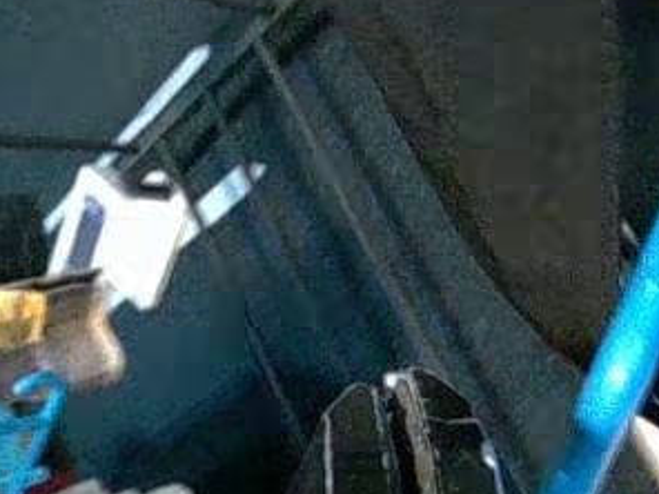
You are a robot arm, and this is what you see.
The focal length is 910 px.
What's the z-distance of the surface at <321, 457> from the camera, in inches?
Roughly 3.3 in.

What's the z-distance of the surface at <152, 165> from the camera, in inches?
Roughly 46.9 in.

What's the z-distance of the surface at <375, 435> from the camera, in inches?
Roughly 3.4 in.

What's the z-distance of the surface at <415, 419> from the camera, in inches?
Roughly 3.5 in.

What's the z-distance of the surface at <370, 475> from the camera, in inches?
Roughly 3.2 in.

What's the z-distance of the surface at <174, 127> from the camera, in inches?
Roughly 44.8 in.

